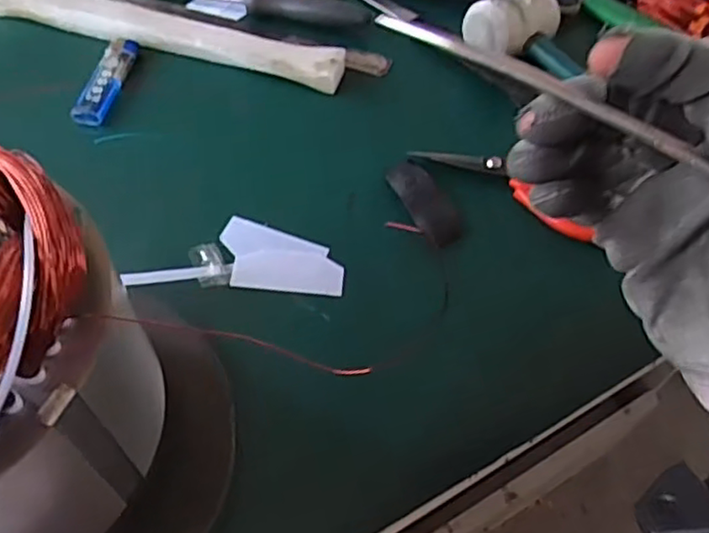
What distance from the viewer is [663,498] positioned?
0.257m

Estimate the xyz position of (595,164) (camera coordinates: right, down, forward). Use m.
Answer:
(0.086, -0.036, 0.237)

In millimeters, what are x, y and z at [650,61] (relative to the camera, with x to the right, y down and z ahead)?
(90, -62, 201)

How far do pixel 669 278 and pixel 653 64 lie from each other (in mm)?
78

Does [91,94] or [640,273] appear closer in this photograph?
[640,273]

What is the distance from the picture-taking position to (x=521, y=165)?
227 millimetres

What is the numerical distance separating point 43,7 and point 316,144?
25.1 centimetres

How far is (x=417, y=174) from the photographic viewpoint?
18.38 inches

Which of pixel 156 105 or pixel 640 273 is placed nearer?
pixel 640 273

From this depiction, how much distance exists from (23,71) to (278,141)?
0.674ft

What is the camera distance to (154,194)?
0.476 m

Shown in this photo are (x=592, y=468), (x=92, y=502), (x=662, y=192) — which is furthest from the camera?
(x=592, y=468)

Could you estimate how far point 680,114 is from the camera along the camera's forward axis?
21.7 cm

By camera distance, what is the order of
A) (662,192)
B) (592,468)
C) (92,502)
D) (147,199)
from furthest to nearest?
(592,468), (147,199), (92,502), (662,192)

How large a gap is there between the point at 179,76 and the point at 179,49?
0.020 meters

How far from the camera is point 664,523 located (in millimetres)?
253

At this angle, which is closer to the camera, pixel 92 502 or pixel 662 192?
pixel 662 192

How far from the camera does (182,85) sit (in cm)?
52.2

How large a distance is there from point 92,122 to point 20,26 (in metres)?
0.138

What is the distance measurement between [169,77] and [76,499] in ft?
1.077

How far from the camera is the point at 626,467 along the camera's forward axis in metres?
1.027

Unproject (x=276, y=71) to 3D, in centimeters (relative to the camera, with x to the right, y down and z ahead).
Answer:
(-6.0, -14.9, 51.4)

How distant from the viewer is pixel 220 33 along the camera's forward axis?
518mm
